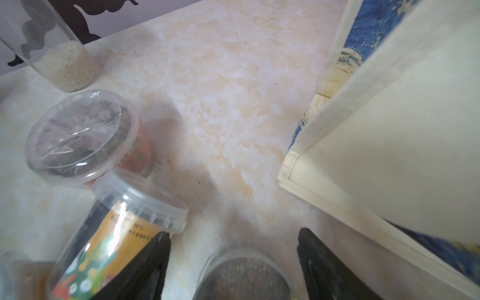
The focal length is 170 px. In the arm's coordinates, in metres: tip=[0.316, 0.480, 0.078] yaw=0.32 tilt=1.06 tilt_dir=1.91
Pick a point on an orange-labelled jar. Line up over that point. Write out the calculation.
Orange-labelled jar: pixel (117, 233)
Where the gripper would land: (238, 250)
Error right in the image ≈ -0.069 m
Error up in the image ≈ 0.004 m
Image right, in the arm's axes = (cos(yaw), sin(yaw)) = (cos(0.32), sin(0.32)) = (0.949, 0.315)
Image up, in the arm's axes = (-sin(yaw), cos(yaw)) = (-0.315, 0.949)
Move = error right × image right + error up × image up = -0.069 × (0.949, 0.315) + 0.004 × (-0.315, 0.949) = (-0.067, -0.018) m
New position = tip + move = (0.316, 0.480) + (-0.067, -0.018) = (0.249, 0.462) m
Distance to move = √((-0.067)² + (-0.018)²) = 0.069 m
Lined up already (within 0.02 m)? 0.069 ≥ 0.02, so no
